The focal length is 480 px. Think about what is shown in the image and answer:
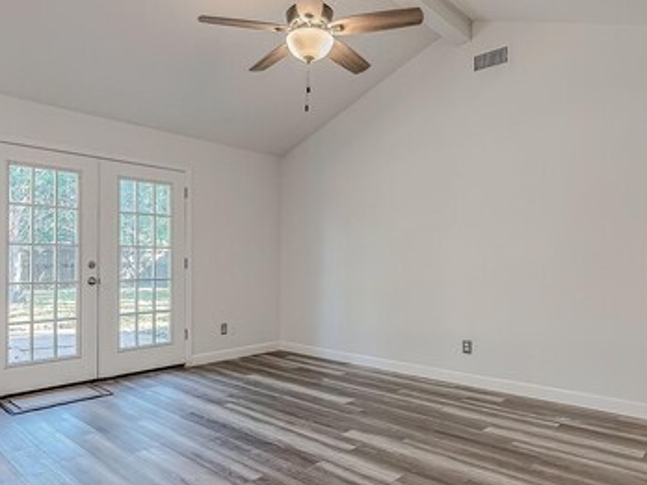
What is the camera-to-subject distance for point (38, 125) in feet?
13.4

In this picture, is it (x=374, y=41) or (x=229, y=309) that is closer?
(x=374, y=41)

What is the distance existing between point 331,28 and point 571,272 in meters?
2.74

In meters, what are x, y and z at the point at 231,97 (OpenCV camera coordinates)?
(-0.94, -1.44, 4.78)

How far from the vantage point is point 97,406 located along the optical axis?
3.70m

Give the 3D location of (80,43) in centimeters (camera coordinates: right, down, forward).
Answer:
(-187, -152, 360)

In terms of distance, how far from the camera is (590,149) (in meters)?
4.01

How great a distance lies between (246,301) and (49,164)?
2.71 meters

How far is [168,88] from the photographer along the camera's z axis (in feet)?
14.4

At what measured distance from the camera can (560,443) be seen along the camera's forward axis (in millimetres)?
3167

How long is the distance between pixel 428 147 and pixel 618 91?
1.58m

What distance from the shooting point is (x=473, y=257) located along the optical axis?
4562 millimetres

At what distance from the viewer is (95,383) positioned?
436cm

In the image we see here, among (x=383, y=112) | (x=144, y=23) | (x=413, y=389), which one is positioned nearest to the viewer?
(x=144, y=23)

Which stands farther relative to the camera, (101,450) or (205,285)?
(205,285)

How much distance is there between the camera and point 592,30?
13.2 ft

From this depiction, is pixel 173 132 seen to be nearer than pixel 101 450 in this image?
No

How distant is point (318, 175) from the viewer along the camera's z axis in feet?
19.3

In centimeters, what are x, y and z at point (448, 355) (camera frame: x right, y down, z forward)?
(118, 109, 468)

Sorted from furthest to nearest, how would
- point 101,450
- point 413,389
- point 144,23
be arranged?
point 413,389
point 144,23
point 101,450

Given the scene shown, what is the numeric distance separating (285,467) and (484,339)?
2472 millimetres

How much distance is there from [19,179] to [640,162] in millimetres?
4979

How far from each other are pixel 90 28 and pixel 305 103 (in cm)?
227
